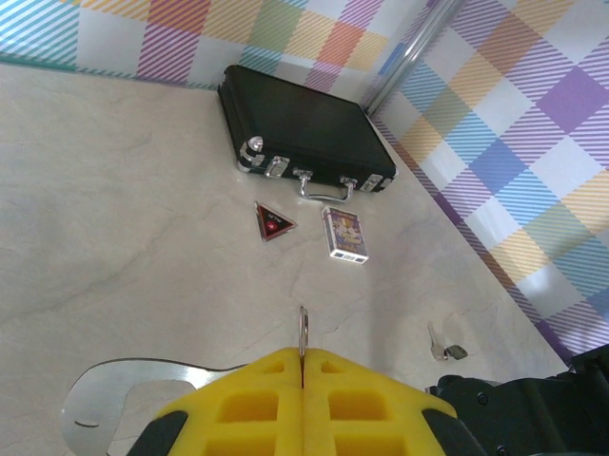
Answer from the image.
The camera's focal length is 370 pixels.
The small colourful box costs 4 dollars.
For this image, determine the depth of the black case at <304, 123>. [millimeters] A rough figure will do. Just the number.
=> 611
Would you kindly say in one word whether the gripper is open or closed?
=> Closed
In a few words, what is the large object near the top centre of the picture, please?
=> A black case with a handle.
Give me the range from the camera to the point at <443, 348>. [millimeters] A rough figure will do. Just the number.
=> 542
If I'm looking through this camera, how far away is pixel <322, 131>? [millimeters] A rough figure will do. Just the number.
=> 623
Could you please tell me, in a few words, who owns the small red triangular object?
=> Can't tell from the photo.
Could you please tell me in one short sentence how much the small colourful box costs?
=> The small colourful box costs 4 dollars.
